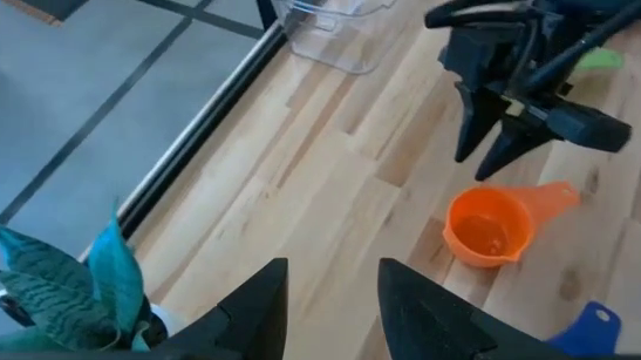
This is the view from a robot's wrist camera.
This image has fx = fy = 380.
Operator: Is the handle at (547, 199) at a distance of less than 50cm from the tips of the gripper fingers?
Robot: yes
